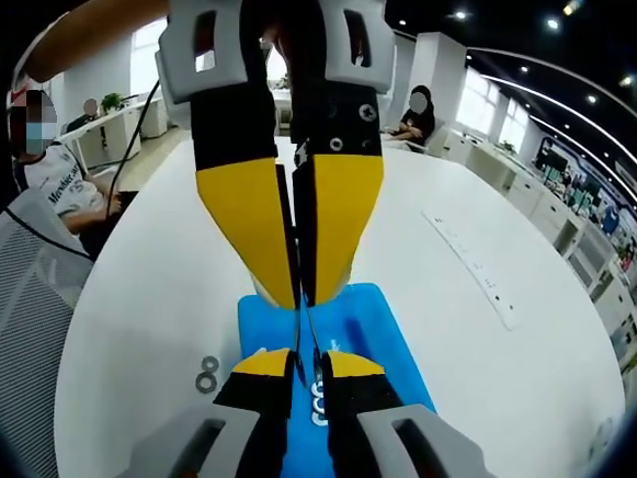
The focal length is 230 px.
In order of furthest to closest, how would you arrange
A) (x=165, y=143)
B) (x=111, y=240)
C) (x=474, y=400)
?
(x=165, y=143) → (x=111, y=240) → (x=474, y=400)

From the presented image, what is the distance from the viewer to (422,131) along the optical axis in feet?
6.38

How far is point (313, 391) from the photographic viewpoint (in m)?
0.16

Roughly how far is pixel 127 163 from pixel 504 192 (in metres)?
5.23

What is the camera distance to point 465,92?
131.77 inches

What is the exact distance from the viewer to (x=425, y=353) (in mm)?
206

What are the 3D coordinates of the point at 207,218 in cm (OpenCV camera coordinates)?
(-16.9, -3.2, 32.7)

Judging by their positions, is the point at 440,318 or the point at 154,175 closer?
the point at 440,318

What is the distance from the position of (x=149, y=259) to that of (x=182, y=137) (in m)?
3.89

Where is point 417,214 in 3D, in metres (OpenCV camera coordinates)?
(0.197, -0.050, 0.435)

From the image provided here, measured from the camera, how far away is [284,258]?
66mm

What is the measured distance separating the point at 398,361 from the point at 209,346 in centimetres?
16.5

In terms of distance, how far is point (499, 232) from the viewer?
45.3 centimetres

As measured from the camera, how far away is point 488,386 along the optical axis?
6.67 inches

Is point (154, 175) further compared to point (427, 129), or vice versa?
point (427, 129)

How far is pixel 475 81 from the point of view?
3.22 m

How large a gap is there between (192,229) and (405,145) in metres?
2.09
